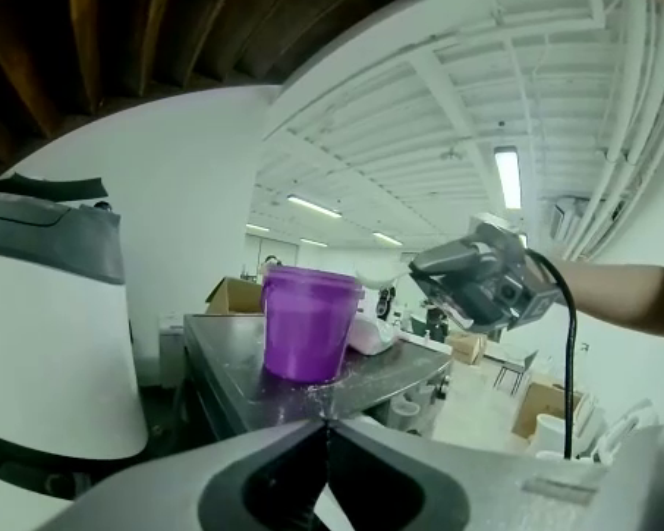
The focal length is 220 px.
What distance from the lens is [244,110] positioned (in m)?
1.482

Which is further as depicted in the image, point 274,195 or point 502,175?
point 274,195

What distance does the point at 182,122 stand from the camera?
1.168m

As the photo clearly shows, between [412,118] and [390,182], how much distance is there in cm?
142.2

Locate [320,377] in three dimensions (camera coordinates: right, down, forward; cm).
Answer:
(-1.7, 16.7, 30.1)

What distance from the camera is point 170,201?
1.218 m

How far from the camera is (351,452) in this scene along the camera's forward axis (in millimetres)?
71

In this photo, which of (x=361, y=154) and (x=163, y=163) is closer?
(x=163, y=163)

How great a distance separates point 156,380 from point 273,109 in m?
2.314

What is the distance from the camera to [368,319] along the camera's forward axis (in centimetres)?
48.8

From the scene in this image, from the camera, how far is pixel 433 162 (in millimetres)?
2505

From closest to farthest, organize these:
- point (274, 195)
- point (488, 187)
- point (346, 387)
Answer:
point (346, 387) → point (488, 187) → point (274, 195)

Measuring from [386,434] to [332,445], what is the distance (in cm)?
2.7

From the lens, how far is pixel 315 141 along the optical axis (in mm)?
2538

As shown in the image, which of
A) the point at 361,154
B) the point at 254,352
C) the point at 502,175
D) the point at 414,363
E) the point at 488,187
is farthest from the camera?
the point at 361,154

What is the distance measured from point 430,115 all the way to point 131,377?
247.1 cm

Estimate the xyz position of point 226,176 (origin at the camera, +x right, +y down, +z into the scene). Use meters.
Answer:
(-0.741, -0.660, 1.490)

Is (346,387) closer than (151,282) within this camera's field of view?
Yes

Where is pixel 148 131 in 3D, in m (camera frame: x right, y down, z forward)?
(-1.060, -0.859, 1.027)

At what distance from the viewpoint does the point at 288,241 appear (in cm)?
496.2

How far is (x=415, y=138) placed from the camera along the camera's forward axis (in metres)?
2.169

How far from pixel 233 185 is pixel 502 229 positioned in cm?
169.1

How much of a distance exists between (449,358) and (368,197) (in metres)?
3.574
